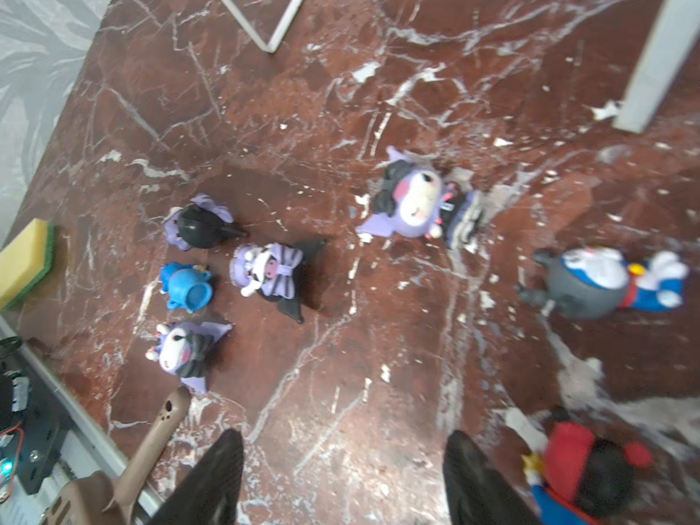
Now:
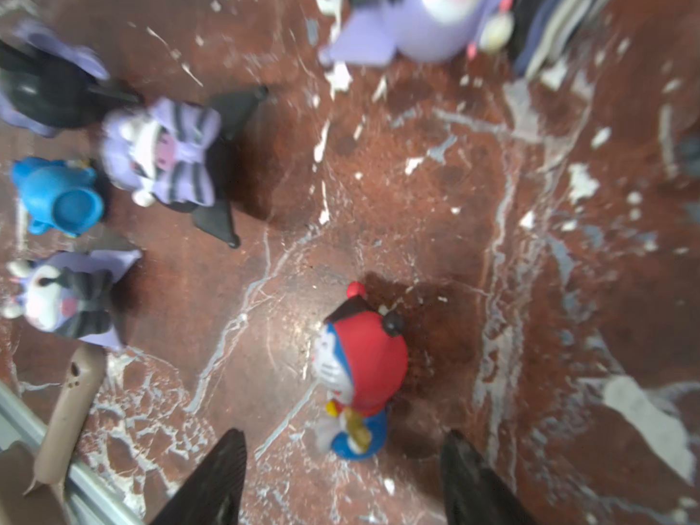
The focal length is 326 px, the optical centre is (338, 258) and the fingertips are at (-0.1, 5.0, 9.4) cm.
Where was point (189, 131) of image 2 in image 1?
[287, 259]
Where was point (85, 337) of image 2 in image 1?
[188, 379]
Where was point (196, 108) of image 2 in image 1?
[291, 248]
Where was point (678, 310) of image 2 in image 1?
[537, 370]
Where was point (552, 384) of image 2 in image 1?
[478, 413]
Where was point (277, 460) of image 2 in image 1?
[309, 475]
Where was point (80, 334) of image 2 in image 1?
[188, 375]
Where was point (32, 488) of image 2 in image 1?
[109, 506]
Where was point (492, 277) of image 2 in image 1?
[445, 349]
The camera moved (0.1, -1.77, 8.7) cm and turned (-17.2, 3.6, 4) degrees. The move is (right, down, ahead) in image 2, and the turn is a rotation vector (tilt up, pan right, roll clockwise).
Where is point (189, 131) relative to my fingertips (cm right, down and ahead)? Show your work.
In image 1: (287, 259)
Lens distortion: small
Without the rotation = (287, 259) rotated by (17.2, -3.6, -4) degrees = (260, 162)
Parallax in x = 260 - 189 = 71 px
Pixels from centre = 260 - 338 = -78 px
Depth = (focal length × move right - pixels from centre × move ahead) / parallax = (326 × 0.1 - (-78) × 8.7) / 71 = (32.6 - (-678.6)) / 71 = 711.2 / 71 = 10.0 cm
Right of the camera ≈ -4.6 cm
Down from the camera ≈ -3.7 cm
Offset = (right, down, depth) - fingertips = (-4.6, -3.7, 10.0) - (-0.1, 5.0, 9.4) = (-4.5, -8.7, 0.6) cm
Would closing now pinch that exact spot? no
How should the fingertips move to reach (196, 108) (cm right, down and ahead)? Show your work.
In image 1: (291, 248)
Lens distortion: small
Without the rotation = (291, 248) rotated by (17.2, -3.6, -4) degrees = (262, 150)
Parallax in x = 262 - 196 = 66 px
Pixels from centre = 262 - 338 = -76 px
Depth = (focal length × move right - pixels from centre × move ahead) / parallax = (326 × 0.1 - (-76) × 8.7) / 66 = (32.6 - (-661.2)) / 66 = 693.8 / 66 = 10.5 cm
Right of the camera ≈ -4.6 cm
Down from the camera ≈ -4.5 cm
Offset = (right, down, depth) - fingertips = (-4.6, -4.5, 10.5) - (-0.1, 5.0, 9.4) = (-4.5, -9.5, 1.1) cm
Would closing now pinch that exact spot? no
